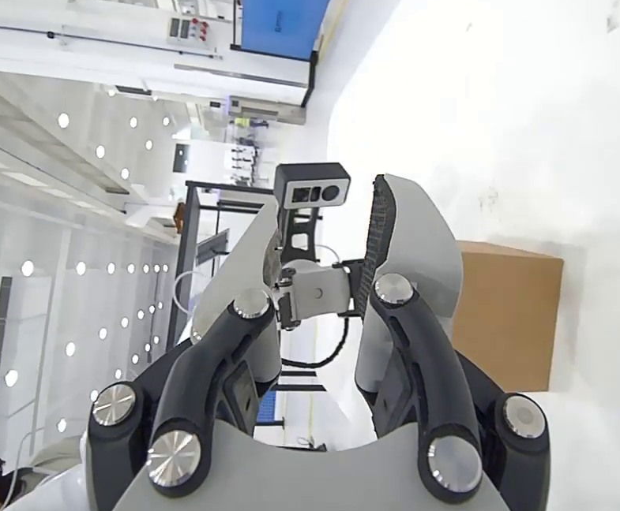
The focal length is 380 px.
the carton near (509,316) / pixel (441,196) distance ... 169 millimetres
measured depth of the carton near (509,316) ... 215 millimetres
pixel (322,300) observed depth ... 333 millimetres
pixel (371,374) observed depth ... 95 millimetres
distant one of pixel (441,196), pixel (598,162) ... Pixel (441,196)
estimated depth of pixel (617,180) ... 174 millimetres
pixel (412,383) vs pixel (505,116) nearer camera ... Pixel (412,383)
distance pixel (617,180) to pixel (322,300) ... 229 millimetres
